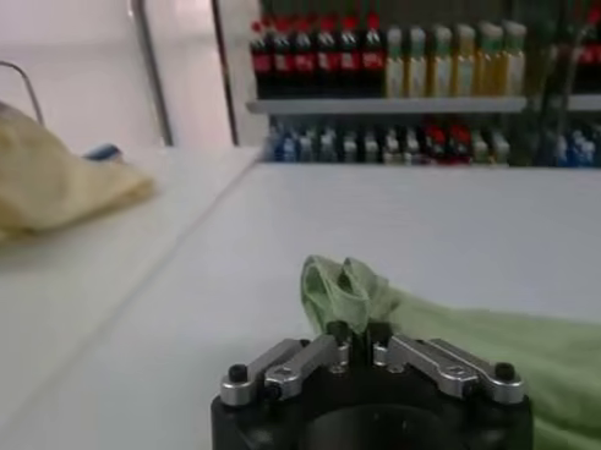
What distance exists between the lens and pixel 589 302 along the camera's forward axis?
0.290 m

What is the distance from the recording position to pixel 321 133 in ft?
4.872

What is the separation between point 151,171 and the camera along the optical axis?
1.953ft

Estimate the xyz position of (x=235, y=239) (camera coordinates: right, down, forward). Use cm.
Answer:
(-6.4, 1.4, 41.4)

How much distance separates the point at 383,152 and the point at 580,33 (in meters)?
0.643

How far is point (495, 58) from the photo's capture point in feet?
3.848

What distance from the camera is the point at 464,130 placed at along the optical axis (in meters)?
1.329

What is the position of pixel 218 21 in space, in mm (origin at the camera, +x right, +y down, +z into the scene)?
(-231, -580, 1170)

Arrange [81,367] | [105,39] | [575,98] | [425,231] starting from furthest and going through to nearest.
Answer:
1. [105,39]
2. [575,98]
3. [425,231]
4. [81,367]

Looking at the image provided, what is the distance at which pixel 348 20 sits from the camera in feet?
4.109

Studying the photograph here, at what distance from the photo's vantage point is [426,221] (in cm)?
41.7

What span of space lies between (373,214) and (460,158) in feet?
3.300

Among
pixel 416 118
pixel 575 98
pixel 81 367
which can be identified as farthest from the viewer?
pixel 416 118

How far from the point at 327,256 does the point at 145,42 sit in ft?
6.328

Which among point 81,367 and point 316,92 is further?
point 316,92

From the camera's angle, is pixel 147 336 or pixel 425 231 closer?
pixel 147 336

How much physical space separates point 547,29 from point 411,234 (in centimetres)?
104.4

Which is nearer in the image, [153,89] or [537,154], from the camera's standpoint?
[537,154]

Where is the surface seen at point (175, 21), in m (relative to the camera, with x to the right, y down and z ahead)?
(-0.579, -0.952, 1.938)

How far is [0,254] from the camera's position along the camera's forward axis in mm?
426

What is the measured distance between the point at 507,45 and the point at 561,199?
0.942m

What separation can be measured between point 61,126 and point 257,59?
110.4 cm

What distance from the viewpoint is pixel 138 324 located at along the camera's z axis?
311 mm
